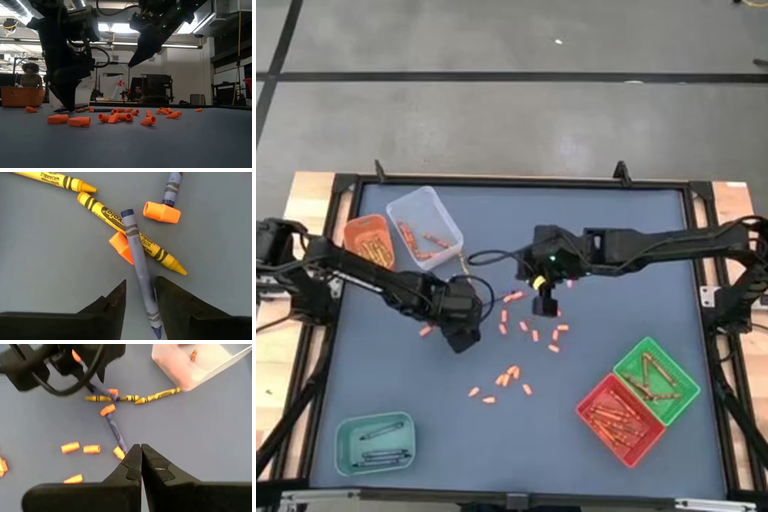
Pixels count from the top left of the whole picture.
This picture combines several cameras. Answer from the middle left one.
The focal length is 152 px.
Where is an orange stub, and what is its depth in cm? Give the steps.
Location: (121, 246)
Edge pixels: (113, 235), (132, 257)
Size in pixels = sqrt((132 - 113)^2 + (257 - 235)^2) = 29 px
Real size: about 2.0 cm
Depth = focal length * real size / size in pixels = 152 * 2.0 / 29 = 10.5 cm
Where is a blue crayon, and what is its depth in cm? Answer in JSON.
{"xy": [140, 267], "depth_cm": 10.3}
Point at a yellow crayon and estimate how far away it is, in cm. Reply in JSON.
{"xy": [148, 245], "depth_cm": 10.3}
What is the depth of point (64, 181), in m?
0.106
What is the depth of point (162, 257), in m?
0.102
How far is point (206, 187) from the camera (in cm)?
10.5
